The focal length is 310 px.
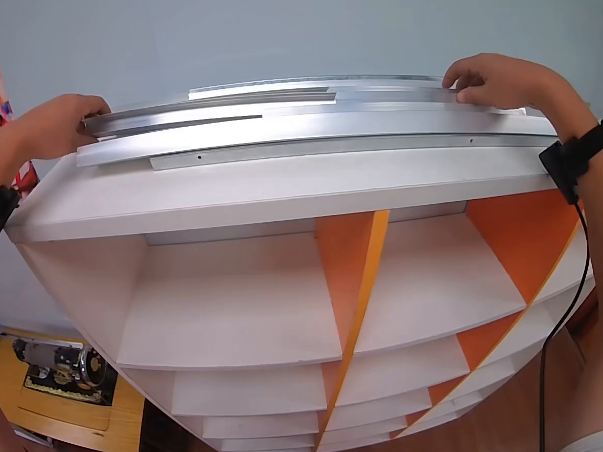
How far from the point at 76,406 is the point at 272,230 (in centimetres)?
89.7

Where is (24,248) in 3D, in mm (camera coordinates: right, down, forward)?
(-319, 33, 259)

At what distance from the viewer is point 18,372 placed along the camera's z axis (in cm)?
73.3

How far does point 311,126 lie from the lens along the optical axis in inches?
12.27

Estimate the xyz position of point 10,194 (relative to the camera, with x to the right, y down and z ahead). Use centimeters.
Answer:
(-28.1, -2.6, 20.7)

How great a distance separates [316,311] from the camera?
1.923 ft

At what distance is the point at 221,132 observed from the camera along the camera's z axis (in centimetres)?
30.3

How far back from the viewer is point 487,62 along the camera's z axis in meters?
0.283

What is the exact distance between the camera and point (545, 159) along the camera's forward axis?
0.279m

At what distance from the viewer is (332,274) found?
588mm

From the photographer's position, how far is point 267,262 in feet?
2.127

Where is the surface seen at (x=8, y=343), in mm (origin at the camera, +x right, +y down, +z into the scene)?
(-1192, 533, 809)

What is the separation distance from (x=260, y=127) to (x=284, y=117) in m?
0.028

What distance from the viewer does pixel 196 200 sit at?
0.863 feet
